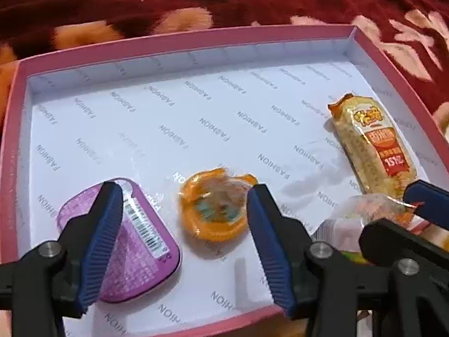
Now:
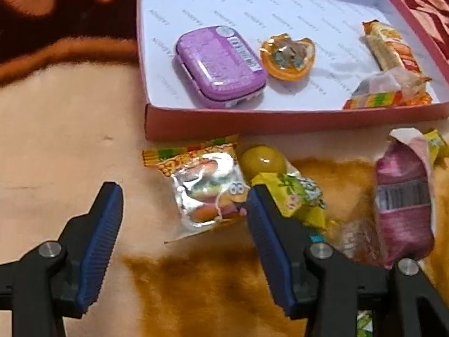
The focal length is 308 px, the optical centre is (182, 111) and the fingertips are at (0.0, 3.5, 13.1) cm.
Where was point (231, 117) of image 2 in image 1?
out of view
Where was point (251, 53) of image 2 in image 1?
[155, 226]
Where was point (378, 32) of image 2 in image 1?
[350, 118]
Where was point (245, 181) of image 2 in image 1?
out of view
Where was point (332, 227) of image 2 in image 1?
out of view
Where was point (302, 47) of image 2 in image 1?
[239, 190]
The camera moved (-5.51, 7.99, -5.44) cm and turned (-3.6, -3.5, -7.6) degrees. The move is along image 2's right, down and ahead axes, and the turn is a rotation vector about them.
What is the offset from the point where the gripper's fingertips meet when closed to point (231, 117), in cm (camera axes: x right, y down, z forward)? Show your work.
In image 1: out of view, so can't triangulate
Depth ≈ 15.3 cm
Right of the camera = (x − centre x) × depth / focal length = (231 − 182) × 15.3 / 308 = 2.4 cm
Down from the camera = (y − centre y) × depth / focal length = (117 − 111) × 15.3 / 308 = 0.3 cm
Offset = (right, down, depth) − fingertips = (2.4, 0.3, 15.3) − (0.0, 3.5, 13.1) = (2.4, -3.2, 2.2) cm
Between the fingers? no
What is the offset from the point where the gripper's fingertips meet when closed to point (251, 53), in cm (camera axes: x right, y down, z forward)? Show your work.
In image 1: (155, 226)
Lens distortion: small
Corrected for the turn = (155, 226) rotated by (3.6, 3.5, 7.6) degrees = (161, 201)
Shift in y = 201 − 53 = 148 px
Pixels from centre = 201 − 111 = 90 px
Depth = (focal length × move down − pixels from centre × move ahead) / shift = (308 × 7.99 − 90 × (-5.44)) / 148 = (2460.92 − (-489.6)) / 148 = 2950.52 / 148 = 19.9 cm
Right of the camera ≈ 4.6 cm
Down from the camera ≈ -3.8 cm
Offset = (right, down, depth) − fingertips = (4.6, -3.8, 19.9) − (0.0, 3.5, 13.1) = (4.6, -7.3, 6.8) cm
Between the fingers? no
